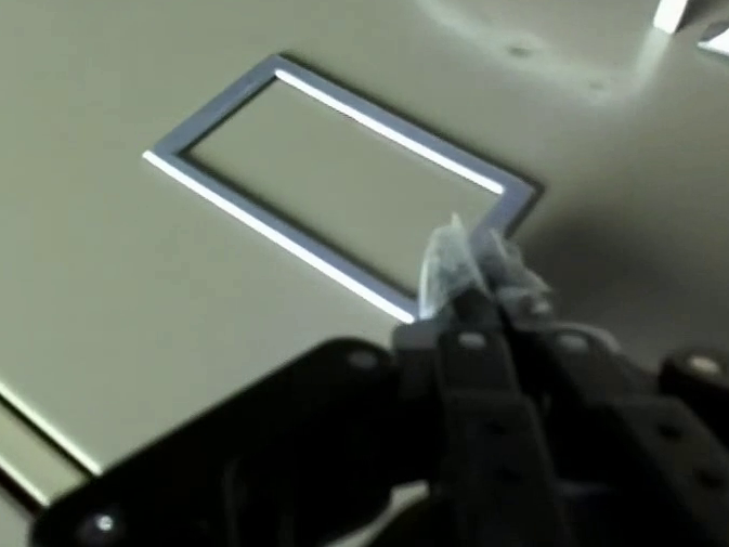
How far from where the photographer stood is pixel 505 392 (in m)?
0.109

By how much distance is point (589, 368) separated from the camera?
4.85 inches

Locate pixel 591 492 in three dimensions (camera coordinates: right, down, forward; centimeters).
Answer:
(2.8, 2.7, 10.1)

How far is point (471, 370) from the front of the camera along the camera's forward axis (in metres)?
0.121

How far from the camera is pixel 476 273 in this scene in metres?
0.157

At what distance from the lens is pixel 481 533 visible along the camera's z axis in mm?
79

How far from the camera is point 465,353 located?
4.94 inches

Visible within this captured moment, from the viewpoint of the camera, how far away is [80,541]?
0.084m

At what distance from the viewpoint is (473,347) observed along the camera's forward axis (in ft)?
0.416

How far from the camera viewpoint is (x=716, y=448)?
0.098 meters

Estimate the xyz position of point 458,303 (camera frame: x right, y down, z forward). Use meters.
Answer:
(0.017, 0.006, 0.148)
